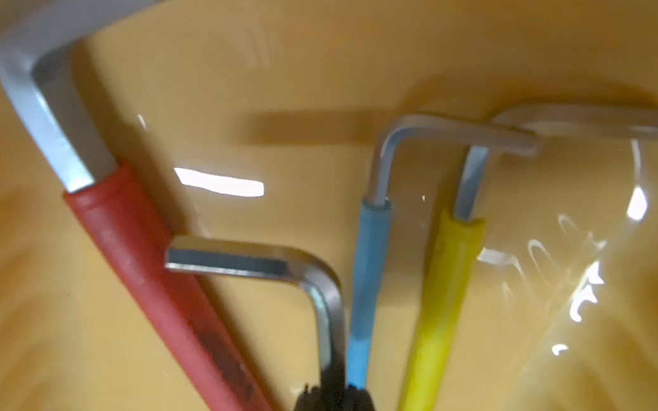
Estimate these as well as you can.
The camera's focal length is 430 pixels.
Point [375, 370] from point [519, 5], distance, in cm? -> It's about 9.9 centimeters.
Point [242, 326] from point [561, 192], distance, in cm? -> It's about 8.8 centimeters.
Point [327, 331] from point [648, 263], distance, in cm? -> It's about 7.4 centimeters.
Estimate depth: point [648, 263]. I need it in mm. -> 97 millimeters, roughly.
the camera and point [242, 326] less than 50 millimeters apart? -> no
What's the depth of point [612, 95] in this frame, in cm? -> 8.2 centimeters from the camera.
